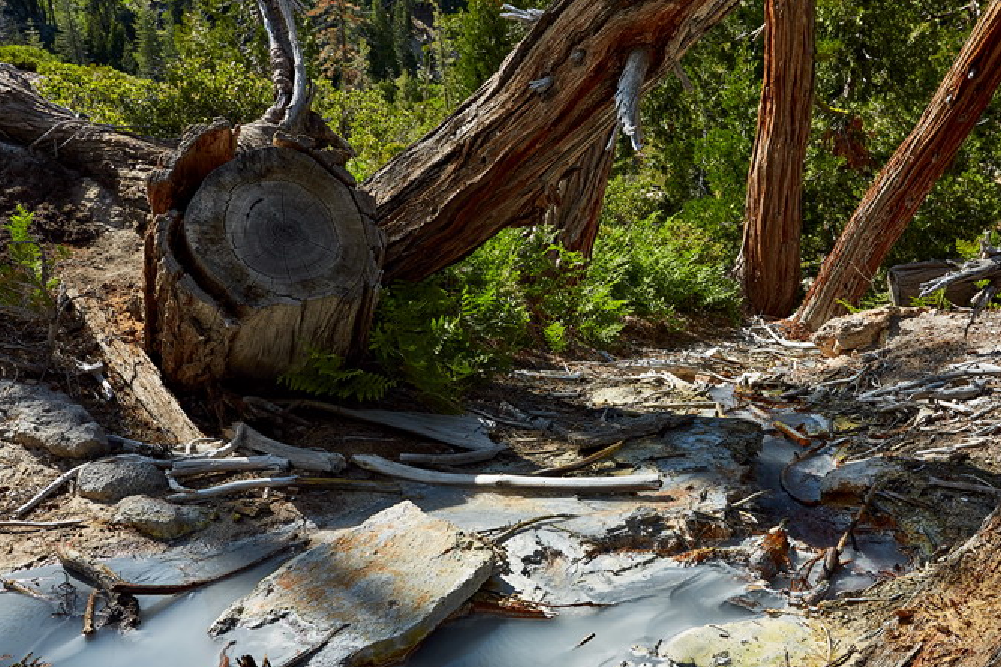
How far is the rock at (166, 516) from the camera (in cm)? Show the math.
Edge pixels: (115, 505), (206, 526)
Physical size ≈ 34.6 cm
Apparent size = √((206 - 115)² + (526 - 505)²) = 93 px
Focal length ≈ 780 px
Depth = focal length · physical size / apparent size = 780 · 34.6 / 93 = 290.2 cm
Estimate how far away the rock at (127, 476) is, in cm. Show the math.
Edge pixels: (75, 486), (164, 472)
Physical size ≈ 35.1 cm
Apparent size = √((164 - 75)² + (486 - 472)²) = 90 px
Depth = focal length · physical size / apparent size = 780 · 35.1 / 90 = 304.2 cm
